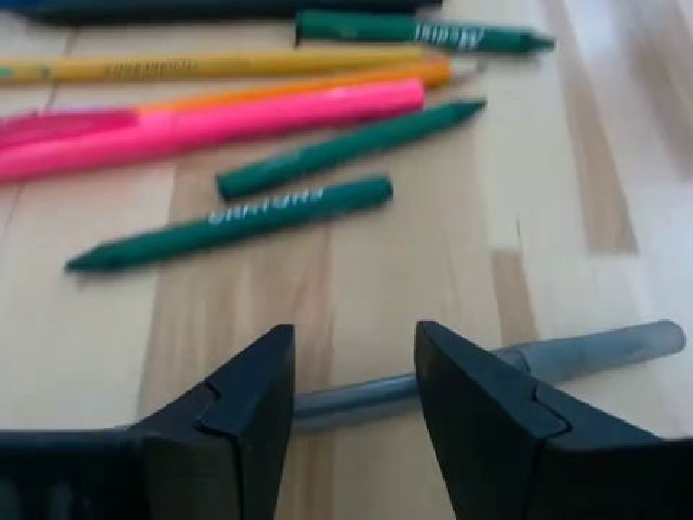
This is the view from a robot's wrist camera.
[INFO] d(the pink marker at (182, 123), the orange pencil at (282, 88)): 0.030 m.
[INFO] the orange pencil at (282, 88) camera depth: 0.132 m.
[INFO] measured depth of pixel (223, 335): 0.109 m.
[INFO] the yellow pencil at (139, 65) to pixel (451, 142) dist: 0.095 m.
